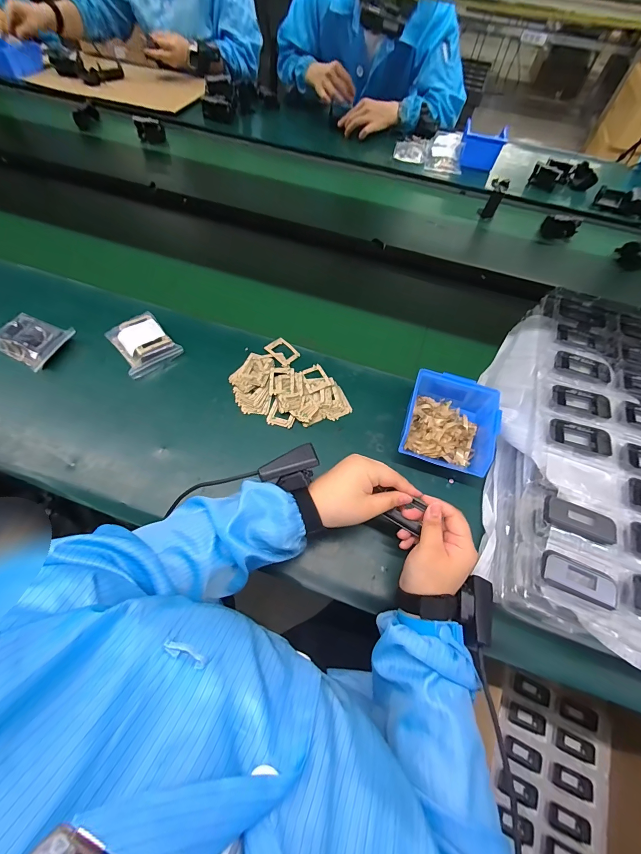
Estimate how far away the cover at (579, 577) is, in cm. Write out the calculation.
Edge pixels: (542, 564), (617, 597)
Physical size ≈ 8.7 cm
Apparent size = √((617 − 542)² + (597 − 564)²) = 82 px
Focal length ≈ 340 px
Depth = focal length × physical size ÷ apparent size = 340 × 8.7 ÷ 82 = 36.1 cm
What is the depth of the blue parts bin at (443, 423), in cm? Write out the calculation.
Edge pixels: (408, 408), (498, 435)
Physical size ≈ 14.0 cm
Apparent size = √((498 − 408)² + (435 − 408)²) = 94 px
Depth = focal length × physical size ÷ apparent size = 340 × 14.0 ÷ 94 = 50.6 cm
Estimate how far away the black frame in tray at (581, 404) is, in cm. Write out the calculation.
Edge pixels: (551, 396), (610, 409)
Physical size ≈ 8.3 cm
Apparent size = √((610 − 551)² + (409 − 396)²) = 60 px
Depth = focal length × physical size ÷ apparent size = 340 × 8.3 ÷ 60 = 47.0 cm
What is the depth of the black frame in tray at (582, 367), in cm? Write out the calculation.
Edge pixels: (554, 360), (611, 375)
Physical size ≈ 8.7 cm
Apparent size = √((611 − 554)² + (375 − 360)²) = 59 px
Depth = focal length × physical size ÷ apparent size = 340 × 8.7 ÷ 59 = 50.1 cm
